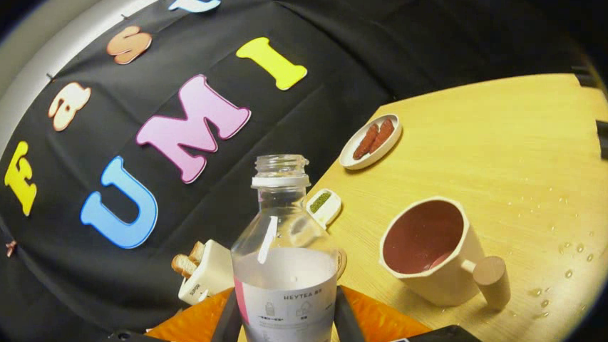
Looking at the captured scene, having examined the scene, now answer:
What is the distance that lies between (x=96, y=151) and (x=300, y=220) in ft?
2.896

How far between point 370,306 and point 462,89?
0.701 meters

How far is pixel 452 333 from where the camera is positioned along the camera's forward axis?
0.057m

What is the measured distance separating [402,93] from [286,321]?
116.2cm

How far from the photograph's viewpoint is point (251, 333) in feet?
0.331

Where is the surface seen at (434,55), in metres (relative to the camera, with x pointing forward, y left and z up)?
(0.743, -0.541, 0.563)

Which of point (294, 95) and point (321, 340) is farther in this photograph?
point (294, 95)

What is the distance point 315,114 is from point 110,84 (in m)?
0.846

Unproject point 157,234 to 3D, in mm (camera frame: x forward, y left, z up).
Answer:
(643, 488, -230)

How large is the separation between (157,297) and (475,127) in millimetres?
1120

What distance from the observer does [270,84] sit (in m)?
0.821

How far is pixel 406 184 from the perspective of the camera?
44.7 cm

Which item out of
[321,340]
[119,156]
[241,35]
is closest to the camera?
[321,340]

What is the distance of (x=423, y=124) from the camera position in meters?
0.561

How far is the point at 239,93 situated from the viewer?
30.62 inches

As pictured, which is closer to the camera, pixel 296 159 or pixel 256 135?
pixel 296 159

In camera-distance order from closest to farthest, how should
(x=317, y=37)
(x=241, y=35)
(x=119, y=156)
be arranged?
(x=119, y=156), (x=241, y=35), (x=317, y=37)

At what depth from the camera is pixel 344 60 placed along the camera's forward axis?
958mm

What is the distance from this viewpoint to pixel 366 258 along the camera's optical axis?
0.370 m

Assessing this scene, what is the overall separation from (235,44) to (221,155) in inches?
21.18

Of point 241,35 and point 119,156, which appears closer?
point 119,156

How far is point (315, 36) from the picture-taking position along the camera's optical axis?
36.17 inches

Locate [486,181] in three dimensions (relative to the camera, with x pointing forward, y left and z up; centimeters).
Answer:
(28.6, -28.8, -0.8)
